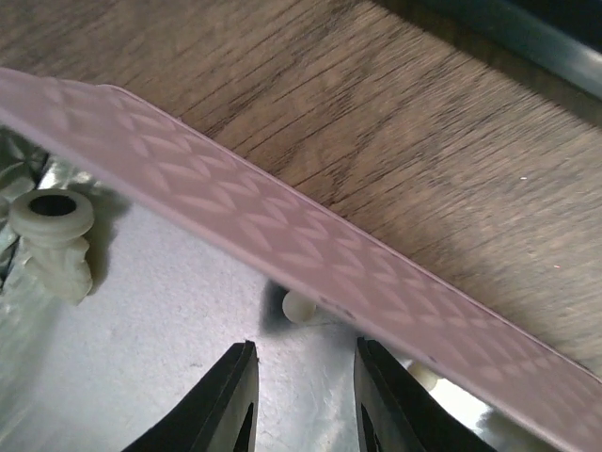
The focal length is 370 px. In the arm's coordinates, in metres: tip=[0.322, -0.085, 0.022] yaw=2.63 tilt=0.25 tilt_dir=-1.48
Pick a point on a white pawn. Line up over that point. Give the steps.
White pawn: at (51, 218)
Where the gripper would land: (312, 342)
Gap right in the image ≈ -0.061 m
Gap up in the image ≈ 0.038 m
Image right, in the arm's axes = (cos(yaw), sin(yaw)) = (cos(2.63), sin(2.63)) = (-0.872, 0.490)
Image up, in the arm's axes = (-sin(yaw), cos(yaw)) = (-0.490, -0.872)
Move = gap right · image right + gap up · image up = -0.061 · (-0.872, 0.490) + 0.038 · (-0.490, -0.872) = (0.035, -0.063) m
Goal = tip + move = (0.322, -0.085) + (0.035, -0.063) = (0.357, -0.148) m
Distance to move = √(0.035² + (-0.063)²) = 0.072 m
Already lined up (within 0.02 m)? 0.072 ≥ 0.02, so no
